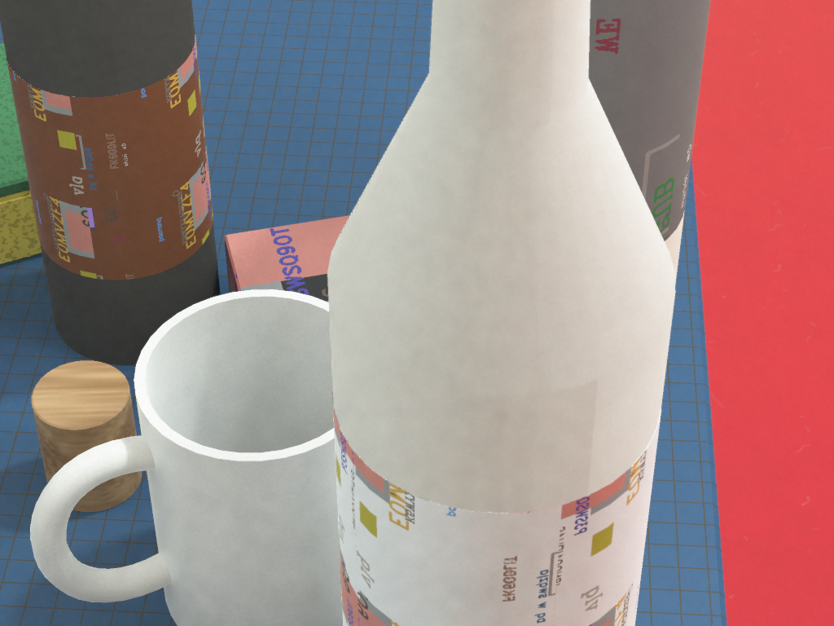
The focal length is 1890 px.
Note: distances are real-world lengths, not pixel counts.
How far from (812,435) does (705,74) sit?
60.9 cm

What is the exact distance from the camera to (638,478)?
0.426 meters

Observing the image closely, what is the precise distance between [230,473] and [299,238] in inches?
6.77

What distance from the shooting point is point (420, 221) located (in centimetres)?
37.9

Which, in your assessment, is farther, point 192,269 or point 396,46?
point 396,46

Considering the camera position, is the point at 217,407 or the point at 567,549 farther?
the point at 217,407

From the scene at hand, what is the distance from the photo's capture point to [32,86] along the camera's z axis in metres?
0.584

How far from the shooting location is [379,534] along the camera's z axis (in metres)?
0.431

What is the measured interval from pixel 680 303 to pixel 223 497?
0.230m

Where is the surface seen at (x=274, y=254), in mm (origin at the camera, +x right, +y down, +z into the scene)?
(-49, -20, 657)

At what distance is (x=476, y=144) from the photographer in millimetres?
368

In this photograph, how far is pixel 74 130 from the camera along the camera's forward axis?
589 mm

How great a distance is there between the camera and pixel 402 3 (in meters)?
0.824

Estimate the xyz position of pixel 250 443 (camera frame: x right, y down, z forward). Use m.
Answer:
(-0.052, 0.041, 0.591)

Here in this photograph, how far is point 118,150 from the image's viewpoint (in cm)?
59.5

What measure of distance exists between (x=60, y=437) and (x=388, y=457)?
203 mm

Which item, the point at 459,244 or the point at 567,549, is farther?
the point at 567,549
